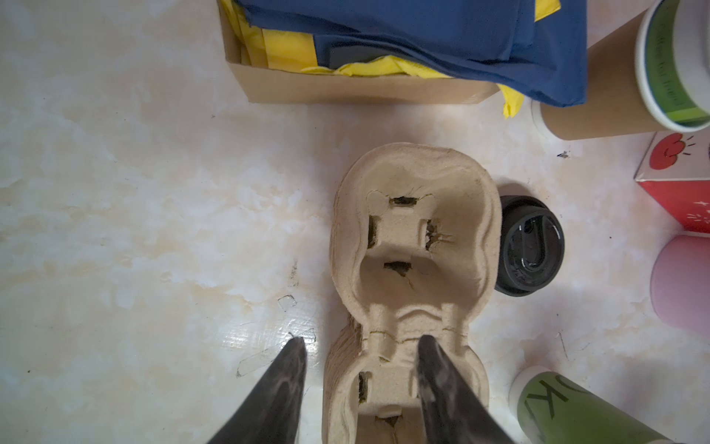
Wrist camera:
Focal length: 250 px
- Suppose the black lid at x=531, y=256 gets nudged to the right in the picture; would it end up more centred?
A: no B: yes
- A
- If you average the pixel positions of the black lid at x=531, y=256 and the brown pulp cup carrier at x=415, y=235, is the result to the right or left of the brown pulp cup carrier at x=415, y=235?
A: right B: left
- A
